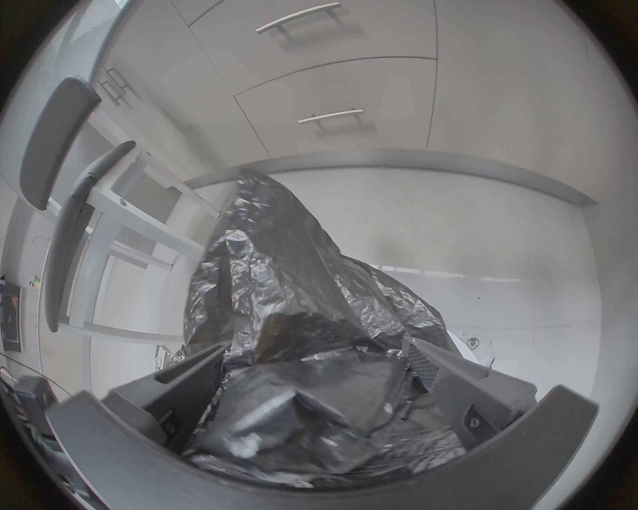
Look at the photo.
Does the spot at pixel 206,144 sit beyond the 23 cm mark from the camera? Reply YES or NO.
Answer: YES.
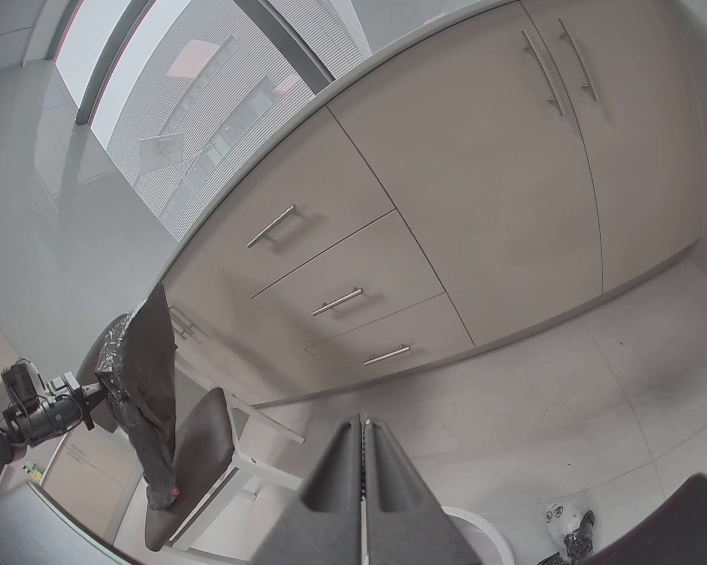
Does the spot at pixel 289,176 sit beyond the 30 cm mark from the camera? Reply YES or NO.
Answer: YES.
